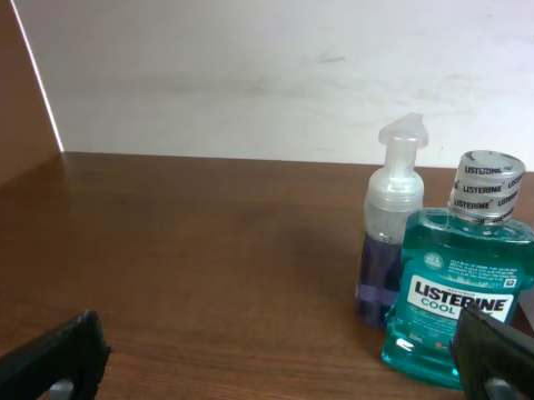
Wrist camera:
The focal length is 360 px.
Input: sideways offset the teal mouthwash bottle vs gripper
Round it.
Output: 11 centimeters to the right
Input: Guess how far the teal mouthwash bottle is from the lens. Round it.
Output: ~22 centimeters
